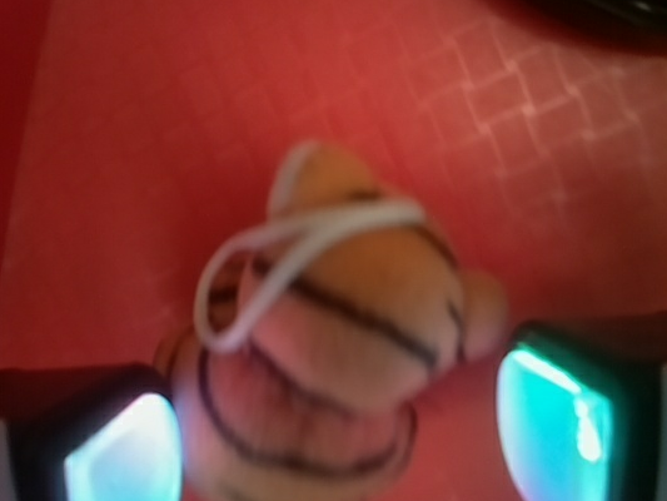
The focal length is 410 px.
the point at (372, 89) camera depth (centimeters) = 7.2
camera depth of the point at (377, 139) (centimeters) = 7.4
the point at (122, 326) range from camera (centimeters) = 9.0
